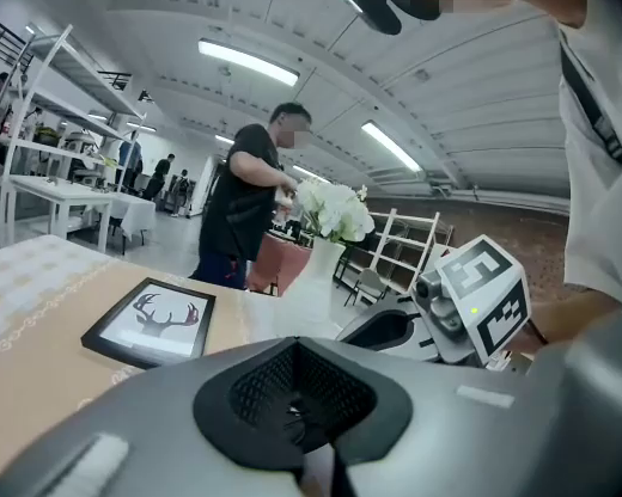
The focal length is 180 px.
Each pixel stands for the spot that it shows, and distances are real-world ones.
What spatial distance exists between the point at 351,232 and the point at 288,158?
518.1 centimetres

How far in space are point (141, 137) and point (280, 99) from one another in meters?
4.700

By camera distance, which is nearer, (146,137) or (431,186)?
(431,186)

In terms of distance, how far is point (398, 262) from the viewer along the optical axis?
129.14 inches

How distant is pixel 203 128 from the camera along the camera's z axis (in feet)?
13.010

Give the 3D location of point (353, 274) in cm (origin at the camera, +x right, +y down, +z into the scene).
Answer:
(111.0, 66.8, 464.5)

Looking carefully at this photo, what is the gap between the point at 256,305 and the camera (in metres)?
0.409

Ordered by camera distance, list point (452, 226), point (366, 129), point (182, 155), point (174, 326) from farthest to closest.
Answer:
point (182, 155) > point (452, 226) > point (366, 129) > point (174, 326)

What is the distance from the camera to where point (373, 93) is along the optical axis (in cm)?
169.2

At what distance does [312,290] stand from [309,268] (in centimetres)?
4.1

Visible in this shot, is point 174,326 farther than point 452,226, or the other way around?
point 452,226

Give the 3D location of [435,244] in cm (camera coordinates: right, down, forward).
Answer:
(205.7, -7.0, 268.8)

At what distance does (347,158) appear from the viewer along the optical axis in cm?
390.2

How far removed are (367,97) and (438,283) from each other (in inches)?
98.06

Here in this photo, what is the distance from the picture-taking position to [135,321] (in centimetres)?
18.2

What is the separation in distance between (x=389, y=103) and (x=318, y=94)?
3.564 ft

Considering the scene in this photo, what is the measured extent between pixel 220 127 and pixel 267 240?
463.3 cm

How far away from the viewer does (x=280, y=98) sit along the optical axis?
2.536 m

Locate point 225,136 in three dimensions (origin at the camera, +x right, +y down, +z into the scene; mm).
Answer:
(-2288, -3090, 4158)

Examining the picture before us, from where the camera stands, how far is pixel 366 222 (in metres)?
0.267

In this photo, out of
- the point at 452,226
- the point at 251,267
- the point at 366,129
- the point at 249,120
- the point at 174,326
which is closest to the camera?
the point at 174,326

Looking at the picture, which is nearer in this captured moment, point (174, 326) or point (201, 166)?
point (174, 326)

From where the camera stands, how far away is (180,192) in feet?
14.469
